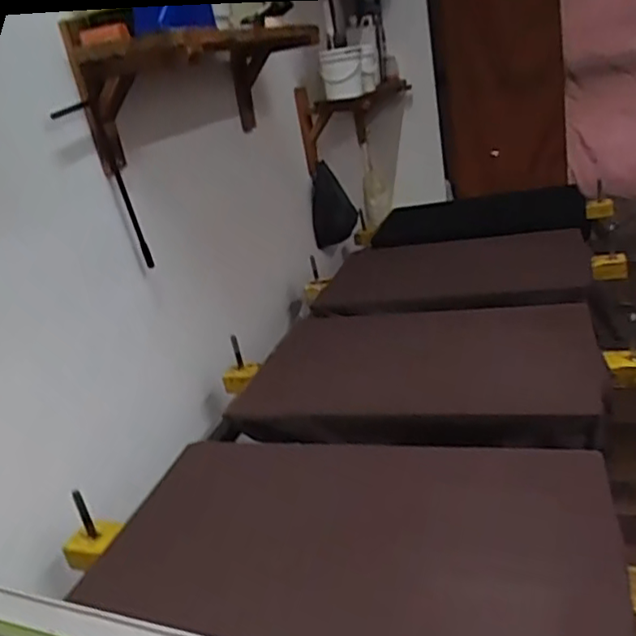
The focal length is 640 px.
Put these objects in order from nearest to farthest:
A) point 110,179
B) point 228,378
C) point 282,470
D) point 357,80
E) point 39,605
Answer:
point 39,605 → point 282,470 → point 110,179 → point 228,378 → point 357,80

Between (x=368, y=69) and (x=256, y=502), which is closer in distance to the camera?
(x=256, y=502)

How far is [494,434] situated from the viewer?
0.938 metres

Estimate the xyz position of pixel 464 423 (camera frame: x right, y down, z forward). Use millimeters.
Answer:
(216, 156, 945)

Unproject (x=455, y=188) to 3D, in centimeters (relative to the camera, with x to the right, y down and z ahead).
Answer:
(54.6, -51.4, 255.2)

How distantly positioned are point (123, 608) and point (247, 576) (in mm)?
210

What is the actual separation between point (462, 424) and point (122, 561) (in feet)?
1.967

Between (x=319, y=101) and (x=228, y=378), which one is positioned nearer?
(x=228, y=378)

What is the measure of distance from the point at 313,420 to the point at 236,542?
9.38 inches

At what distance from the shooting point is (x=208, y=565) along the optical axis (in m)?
1.060

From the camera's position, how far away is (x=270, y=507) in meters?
1.026

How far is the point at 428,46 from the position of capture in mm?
1946

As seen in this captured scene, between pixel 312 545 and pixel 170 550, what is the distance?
0.241 meters

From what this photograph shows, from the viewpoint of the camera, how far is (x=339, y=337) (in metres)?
1.415

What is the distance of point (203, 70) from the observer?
1.345m

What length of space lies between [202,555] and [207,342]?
51.1 centimetres

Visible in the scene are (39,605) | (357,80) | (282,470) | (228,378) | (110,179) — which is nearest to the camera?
(39,605)

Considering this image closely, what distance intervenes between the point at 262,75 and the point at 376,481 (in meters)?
1.067

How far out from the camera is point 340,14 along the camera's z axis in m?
2.057

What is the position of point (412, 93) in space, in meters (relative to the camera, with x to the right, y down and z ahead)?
(0.296, -0.703, 2.013)

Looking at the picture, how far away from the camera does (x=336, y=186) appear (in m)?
1.854

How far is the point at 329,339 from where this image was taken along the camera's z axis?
141.4 centimetres

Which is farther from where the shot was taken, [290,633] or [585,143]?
[585,143]
